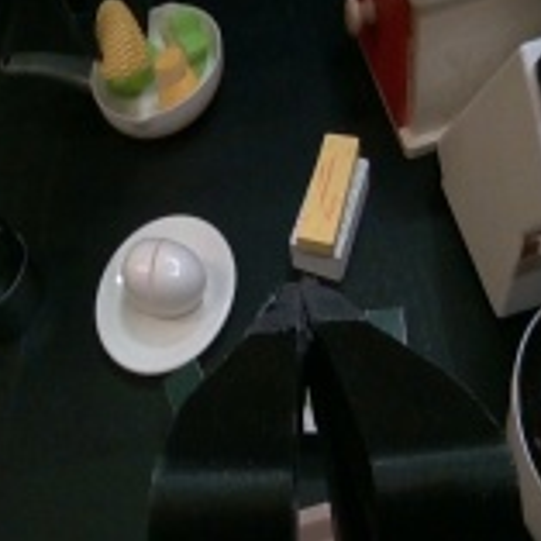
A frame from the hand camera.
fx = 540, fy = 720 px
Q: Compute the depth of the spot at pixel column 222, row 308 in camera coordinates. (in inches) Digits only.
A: 14
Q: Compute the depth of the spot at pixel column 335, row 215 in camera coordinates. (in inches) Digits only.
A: 14
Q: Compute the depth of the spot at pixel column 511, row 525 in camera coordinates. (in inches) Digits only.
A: 3
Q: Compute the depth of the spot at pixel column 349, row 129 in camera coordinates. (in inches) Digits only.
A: 17
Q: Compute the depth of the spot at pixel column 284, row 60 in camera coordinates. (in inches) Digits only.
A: 19
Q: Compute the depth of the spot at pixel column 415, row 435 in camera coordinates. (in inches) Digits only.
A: 3
